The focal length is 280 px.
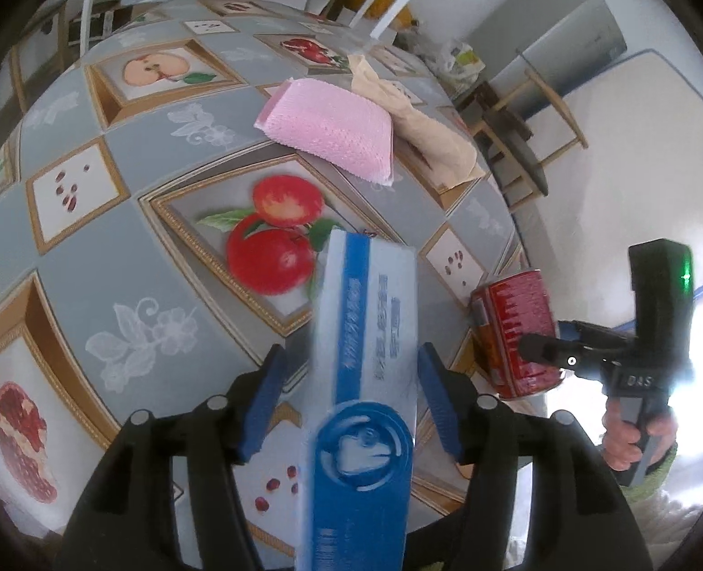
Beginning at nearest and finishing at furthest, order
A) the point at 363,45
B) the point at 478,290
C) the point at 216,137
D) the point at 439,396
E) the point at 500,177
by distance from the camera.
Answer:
the point at 439,396 → the point at 216,137 → the point at 478,290 → the point at 363,45 → the point at 500,177

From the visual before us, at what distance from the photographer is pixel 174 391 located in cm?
10.0

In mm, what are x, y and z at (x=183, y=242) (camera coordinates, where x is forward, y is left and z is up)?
(125, 88, 22)

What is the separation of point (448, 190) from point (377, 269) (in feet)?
0.634

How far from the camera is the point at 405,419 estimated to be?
10.5cm

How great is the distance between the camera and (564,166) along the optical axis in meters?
1.189

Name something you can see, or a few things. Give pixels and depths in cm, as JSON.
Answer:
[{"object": "crumpled beige paper", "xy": [424, 124], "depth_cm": 22.0}, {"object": "pink sponge", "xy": [333, 128], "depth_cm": 17.4}]

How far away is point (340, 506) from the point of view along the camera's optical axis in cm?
8.0

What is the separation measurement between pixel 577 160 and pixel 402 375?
1824 mm

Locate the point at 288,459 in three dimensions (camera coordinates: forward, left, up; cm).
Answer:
(11.4, 3.1, -8.4)

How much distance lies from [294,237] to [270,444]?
11.4cm

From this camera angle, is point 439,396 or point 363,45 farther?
point 363,45

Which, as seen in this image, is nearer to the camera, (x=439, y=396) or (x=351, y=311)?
(x=439, y=396)

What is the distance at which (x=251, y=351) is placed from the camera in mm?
126

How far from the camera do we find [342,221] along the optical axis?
7.22 inches

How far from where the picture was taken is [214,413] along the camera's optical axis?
7.0 centimetres

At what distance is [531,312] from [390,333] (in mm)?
121

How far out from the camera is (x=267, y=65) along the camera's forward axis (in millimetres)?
215
